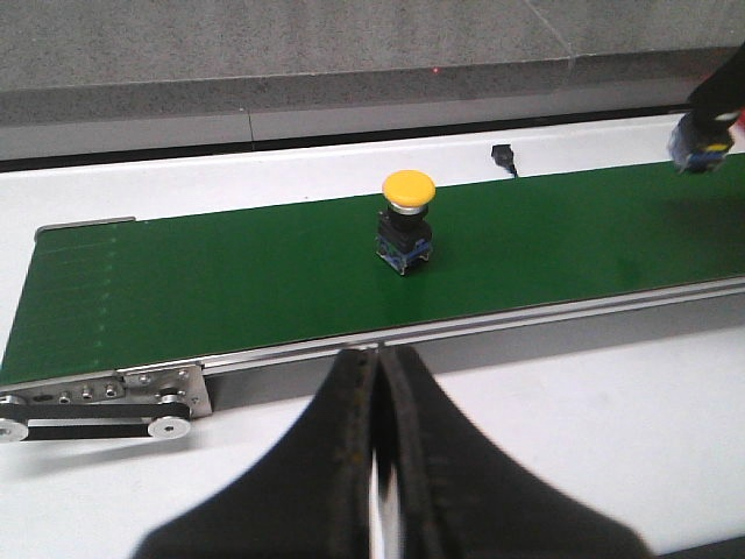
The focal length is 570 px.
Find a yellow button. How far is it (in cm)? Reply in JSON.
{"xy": [410, 189], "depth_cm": 38.9}
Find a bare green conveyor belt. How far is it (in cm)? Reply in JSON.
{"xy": [130, 294], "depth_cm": 42.0}
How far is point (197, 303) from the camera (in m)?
0.415
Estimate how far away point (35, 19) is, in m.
0.670
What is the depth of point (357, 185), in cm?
62.7
